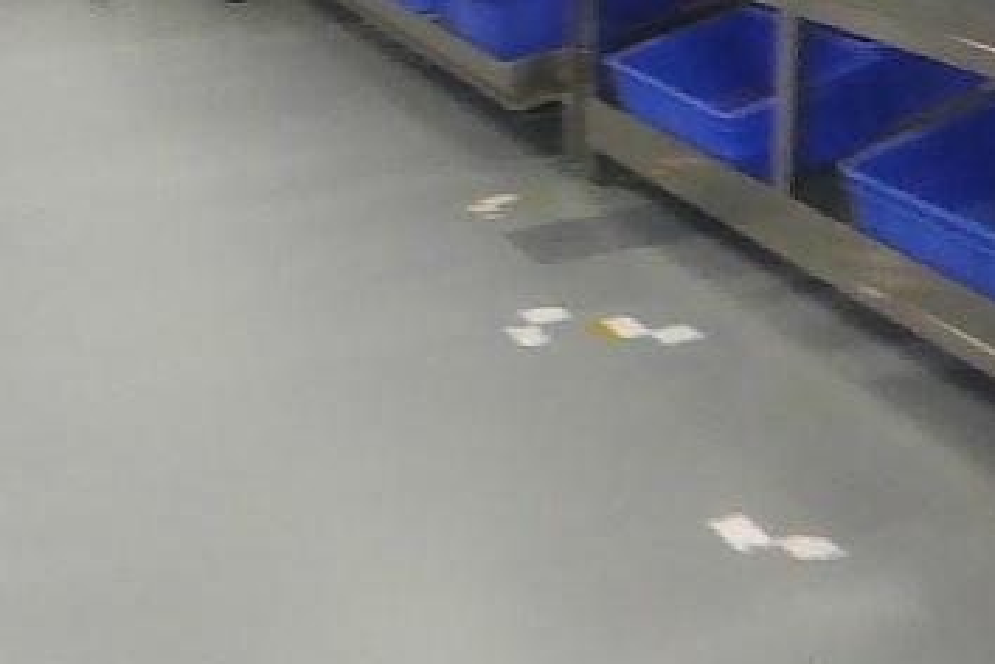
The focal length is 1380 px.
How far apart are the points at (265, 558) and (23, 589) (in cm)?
28.1
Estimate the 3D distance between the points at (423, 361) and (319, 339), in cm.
18.2
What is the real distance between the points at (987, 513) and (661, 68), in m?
1.234
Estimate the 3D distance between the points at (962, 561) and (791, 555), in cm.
19.7
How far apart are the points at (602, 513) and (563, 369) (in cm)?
41.8
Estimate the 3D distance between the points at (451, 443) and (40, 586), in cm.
57.1
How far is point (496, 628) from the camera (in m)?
1.546
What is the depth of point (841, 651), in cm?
148.7
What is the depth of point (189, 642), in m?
1.529
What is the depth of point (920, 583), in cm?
158.7
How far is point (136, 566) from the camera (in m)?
1.679
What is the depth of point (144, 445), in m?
1.920
